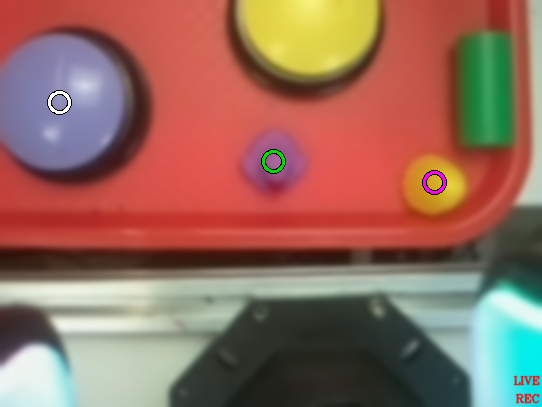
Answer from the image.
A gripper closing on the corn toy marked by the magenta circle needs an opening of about 36 mm.
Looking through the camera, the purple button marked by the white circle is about 273 mm away.
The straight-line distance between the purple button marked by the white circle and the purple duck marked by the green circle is 113 mm.
